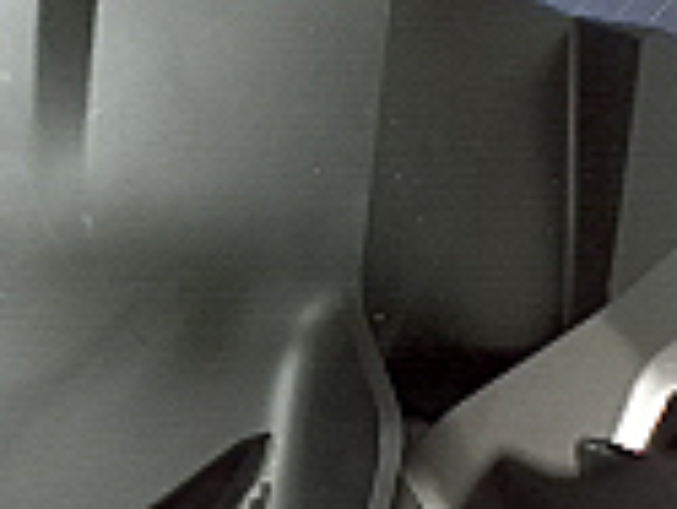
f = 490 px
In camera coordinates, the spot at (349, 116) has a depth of 217 mm.
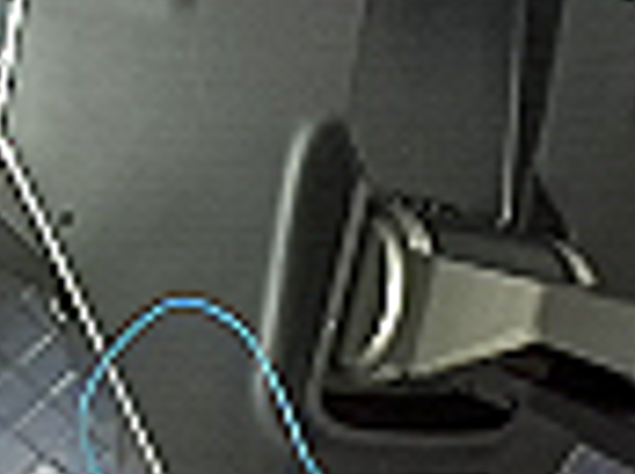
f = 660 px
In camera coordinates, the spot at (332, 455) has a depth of 466 mm.
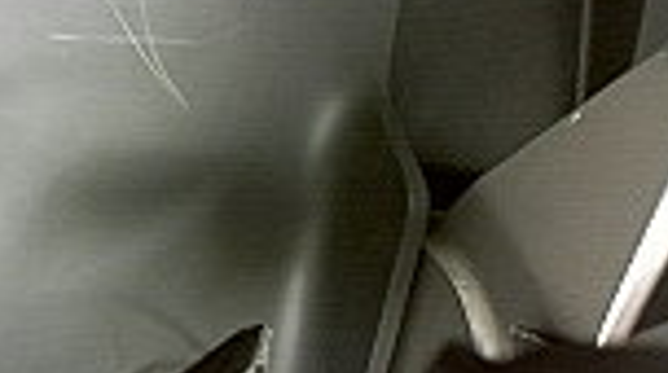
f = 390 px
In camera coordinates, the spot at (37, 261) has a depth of 144 mm.
